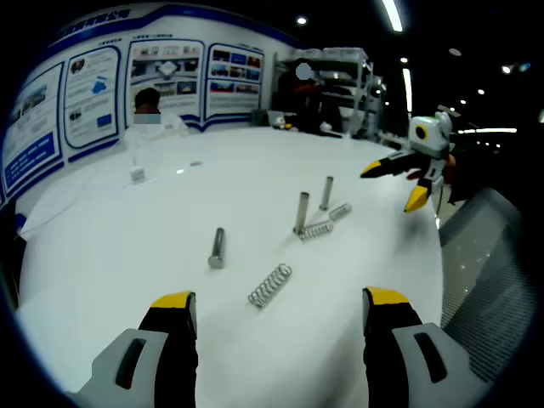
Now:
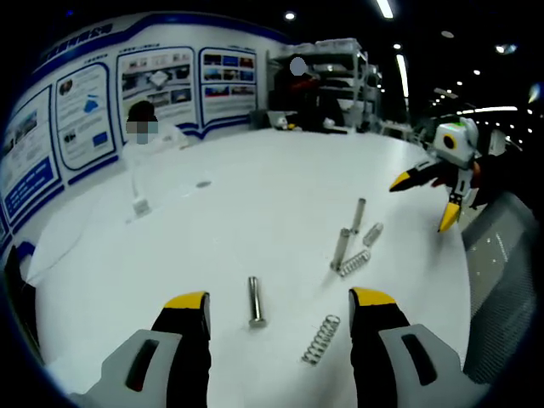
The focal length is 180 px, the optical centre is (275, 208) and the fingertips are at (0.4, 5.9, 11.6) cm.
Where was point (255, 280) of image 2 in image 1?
[222, 232]
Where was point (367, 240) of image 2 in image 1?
[333, 215]
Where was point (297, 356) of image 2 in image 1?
[245, 297]
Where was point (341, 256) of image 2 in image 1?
[302, 220]
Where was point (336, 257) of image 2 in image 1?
[298, 222]
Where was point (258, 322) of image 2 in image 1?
[217, 262]
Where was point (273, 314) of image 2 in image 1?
[231, 259]
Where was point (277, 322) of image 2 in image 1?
[233, 266]
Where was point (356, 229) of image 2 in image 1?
[325, 206]
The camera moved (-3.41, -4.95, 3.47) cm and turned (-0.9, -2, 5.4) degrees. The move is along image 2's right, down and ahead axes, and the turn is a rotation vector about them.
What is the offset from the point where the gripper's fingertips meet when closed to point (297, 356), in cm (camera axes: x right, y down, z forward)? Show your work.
In image 1: (245, 297)
Lens distortion: too large to triangulate
Depth by eye ≈ 12.1 cm
Right of the camera ≈ 2.0 cm
Down from the camera ≈ 13.4 cm
Offset = (right, down, depth) - fingertips = (2.0, 13.4, 12.1) - (0.4, 5.9, 11.6) = (1.6, 7.5, 0.5) cm
Between the fingers? no
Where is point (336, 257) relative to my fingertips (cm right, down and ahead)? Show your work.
In image 1: (298, 222)
Lens distortion: too large to triangulate
Depth by eye ≈ 20.0 cm
Right of the camera ≈ 7.2 cm
Down from the camera ≈ 5.9 cm
Offset = (right, down, depth) - fingertips = (7.2, 5.9, 20.0) - (0.4, 5.9, 11.6) = (6.8, 0.0, 8.4) cm
Between the fingers? no
